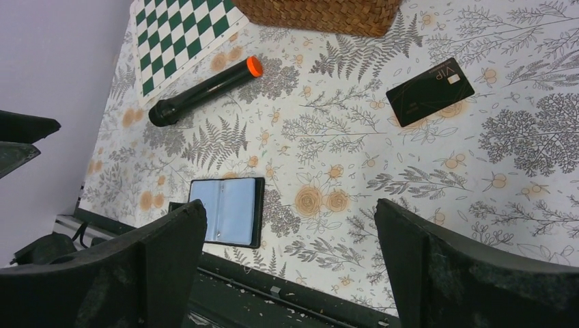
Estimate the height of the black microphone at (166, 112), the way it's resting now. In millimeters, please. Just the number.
46

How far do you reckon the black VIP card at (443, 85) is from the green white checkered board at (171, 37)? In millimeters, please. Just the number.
571

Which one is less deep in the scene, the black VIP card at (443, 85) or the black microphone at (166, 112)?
black VIP card

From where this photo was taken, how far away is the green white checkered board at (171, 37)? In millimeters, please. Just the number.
646

